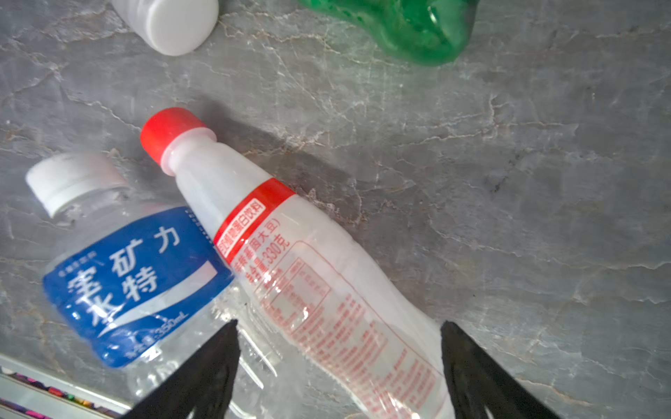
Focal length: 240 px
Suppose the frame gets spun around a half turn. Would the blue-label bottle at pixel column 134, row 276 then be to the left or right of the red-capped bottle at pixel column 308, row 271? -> Right.
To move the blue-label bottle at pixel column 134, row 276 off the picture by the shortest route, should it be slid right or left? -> Left.
